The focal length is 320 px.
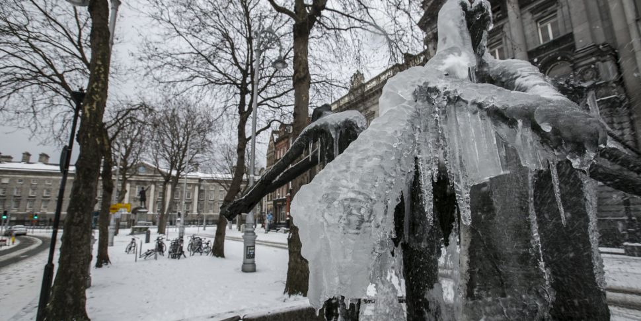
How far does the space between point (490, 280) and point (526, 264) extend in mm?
158

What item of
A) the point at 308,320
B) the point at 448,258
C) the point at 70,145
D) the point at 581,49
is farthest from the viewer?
the point at 581,49

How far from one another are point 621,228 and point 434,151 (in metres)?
9.54

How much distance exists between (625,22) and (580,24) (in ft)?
9.67

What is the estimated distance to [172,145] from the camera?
80.0 feet

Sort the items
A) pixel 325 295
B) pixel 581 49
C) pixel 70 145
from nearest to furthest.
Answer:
1. pixel 325 295
2. pixel 70 145
3. pixel 581 49

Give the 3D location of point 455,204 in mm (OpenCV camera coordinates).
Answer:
(721, 236, 1711)

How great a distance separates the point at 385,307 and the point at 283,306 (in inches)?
40.2

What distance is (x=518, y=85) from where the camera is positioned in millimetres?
1571

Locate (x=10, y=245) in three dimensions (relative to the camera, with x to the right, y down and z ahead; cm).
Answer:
(-2340, 644, 2423)

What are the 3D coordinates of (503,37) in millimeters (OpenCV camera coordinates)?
(9928, -6678, 17422)

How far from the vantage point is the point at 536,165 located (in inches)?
43.5

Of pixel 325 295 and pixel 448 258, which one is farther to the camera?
pixel 448 258

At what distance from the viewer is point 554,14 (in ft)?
53.2

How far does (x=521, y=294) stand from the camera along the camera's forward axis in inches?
50.7

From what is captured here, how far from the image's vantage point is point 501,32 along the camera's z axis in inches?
704

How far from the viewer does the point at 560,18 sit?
15.7m

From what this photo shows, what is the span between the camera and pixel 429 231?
5.76 ft

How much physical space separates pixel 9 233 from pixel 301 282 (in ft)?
141

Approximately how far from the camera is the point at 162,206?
30828 mm

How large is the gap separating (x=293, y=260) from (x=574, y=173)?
258 inches

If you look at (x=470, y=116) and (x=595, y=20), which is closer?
(x=470, y=116)
